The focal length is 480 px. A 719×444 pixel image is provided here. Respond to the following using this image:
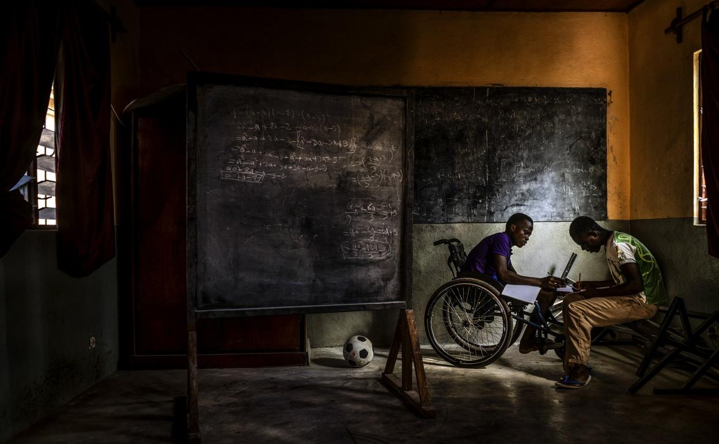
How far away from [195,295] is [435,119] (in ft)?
10.0

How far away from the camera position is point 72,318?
3.38 metres

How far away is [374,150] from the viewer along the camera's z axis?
3.00 meters

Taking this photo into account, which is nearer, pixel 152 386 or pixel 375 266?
pixel 375 266

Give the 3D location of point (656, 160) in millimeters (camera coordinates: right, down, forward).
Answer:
(2813, -581, 4555)

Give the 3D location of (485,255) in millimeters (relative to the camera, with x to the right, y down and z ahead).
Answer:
(1109, 297, 4238)

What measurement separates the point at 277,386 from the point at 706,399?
2941mm

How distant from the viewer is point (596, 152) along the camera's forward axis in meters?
4.91

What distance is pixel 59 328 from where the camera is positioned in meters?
3.21

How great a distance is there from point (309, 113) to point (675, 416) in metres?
2.88

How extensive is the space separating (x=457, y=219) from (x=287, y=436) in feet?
9.27

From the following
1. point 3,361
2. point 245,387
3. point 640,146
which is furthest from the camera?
point 640,146

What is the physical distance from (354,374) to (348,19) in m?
3.37

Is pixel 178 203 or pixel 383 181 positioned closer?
pixel 383 181

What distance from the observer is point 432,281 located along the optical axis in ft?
15.7

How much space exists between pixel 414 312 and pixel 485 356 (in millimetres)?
938

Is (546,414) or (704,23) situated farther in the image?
(704,23)

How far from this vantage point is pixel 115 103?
4121 millimetres

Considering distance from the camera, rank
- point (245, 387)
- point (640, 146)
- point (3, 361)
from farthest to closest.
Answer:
point (640, 146) > point (245, 387) > point (3, 361)

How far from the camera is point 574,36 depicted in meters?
4.90

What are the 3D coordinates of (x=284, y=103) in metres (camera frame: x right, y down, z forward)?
(-0.44, -0.70, 2.83)

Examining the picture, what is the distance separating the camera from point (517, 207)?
484 centimetres

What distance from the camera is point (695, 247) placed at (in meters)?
4.08
